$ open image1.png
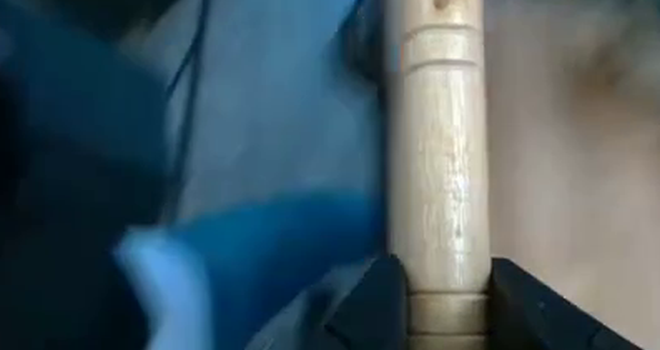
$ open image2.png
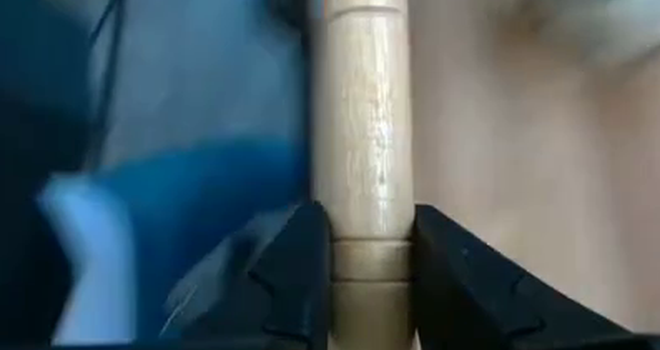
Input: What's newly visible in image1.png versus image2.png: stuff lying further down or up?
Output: up
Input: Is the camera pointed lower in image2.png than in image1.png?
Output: yes
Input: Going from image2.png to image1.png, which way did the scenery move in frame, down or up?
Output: down
